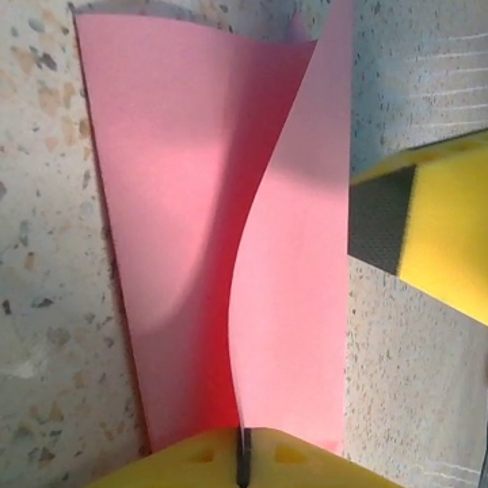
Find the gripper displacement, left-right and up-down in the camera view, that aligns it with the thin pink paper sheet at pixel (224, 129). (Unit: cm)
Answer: left: 0.4 cm; up: 5.2 cm
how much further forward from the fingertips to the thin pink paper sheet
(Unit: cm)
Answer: 2.4 cm
